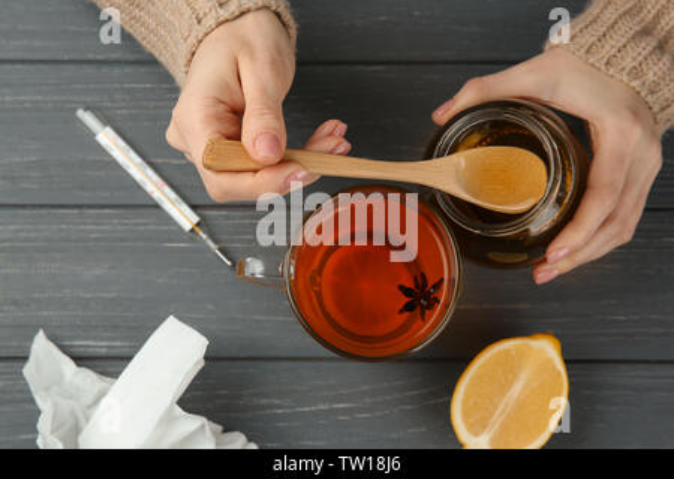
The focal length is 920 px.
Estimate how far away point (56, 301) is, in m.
0.575
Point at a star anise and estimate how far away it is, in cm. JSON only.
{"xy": [420, 295], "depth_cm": 50.6}
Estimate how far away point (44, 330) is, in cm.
57.3
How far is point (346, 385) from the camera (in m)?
0.564
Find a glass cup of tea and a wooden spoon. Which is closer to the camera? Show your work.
Glass cup of tea: at (369, 273), depth ≈ 51.8 cm
Wooden spoon: at (444, 174), depth ≈ 45.7 cm
Compare the depths: 45.7 < 51.8
Closer: wooden spoon
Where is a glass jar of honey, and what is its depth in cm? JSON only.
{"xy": [545, 213], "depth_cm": 46.9}
